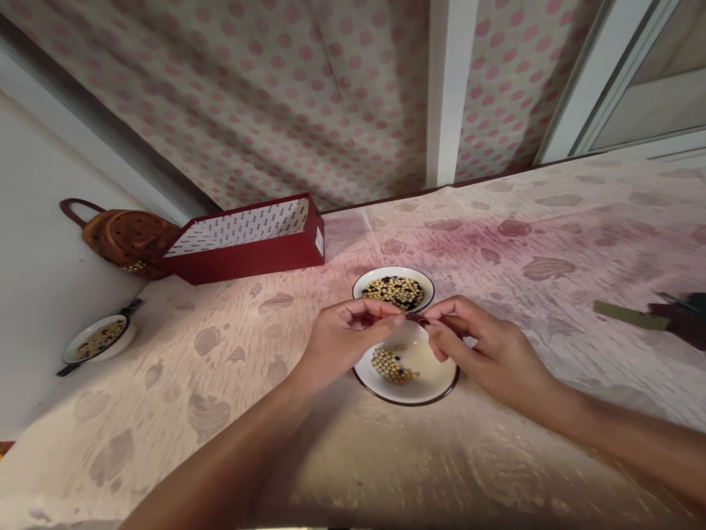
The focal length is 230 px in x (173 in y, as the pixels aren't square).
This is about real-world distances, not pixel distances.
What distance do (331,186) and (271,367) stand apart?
2.122ft

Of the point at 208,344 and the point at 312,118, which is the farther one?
the point at 312,118

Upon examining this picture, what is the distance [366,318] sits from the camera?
0.285 m

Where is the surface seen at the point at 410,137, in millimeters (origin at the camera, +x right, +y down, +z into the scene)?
(145, -438, 602)

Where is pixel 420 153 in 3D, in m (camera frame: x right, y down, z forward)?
(0.181, -0.406, 0.648)

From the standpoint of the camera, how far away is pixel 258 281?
1.530ft

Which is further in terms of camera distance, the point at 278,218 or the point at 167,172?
the point at 167,172

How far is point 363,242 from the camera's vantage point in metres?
0.499

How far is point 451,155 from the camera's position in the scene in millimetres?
569

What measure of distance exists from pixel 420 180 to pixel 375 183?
0.137 m

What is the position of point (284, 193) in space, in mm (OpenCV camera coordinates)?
(-227, -312, 723)

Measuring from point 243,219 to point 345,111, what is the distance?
1.378 feet

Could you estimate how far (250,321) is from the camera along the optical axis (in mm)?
387

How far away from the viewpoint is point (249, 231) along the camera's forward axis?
60.0cm

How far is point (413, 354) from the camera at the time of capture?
296mm

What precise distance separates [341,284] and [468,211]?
1.125 ft

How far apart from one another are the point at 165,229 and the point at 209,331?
394 mm

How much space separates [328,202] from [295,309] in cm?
53.4

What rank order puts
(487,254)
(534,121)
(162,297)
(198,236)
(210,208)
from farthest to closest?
(210,208)
(534,121)
(198,236)
(162,297)
(487,254)

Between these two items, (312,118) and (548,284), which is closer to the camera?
(548,284)

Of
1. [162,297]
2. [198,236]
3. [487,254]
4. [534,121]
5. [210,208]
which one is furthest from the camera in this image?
[210,208]

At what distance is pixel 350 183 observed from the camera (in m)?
0.746

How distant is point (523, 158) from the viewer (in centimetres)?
71.4
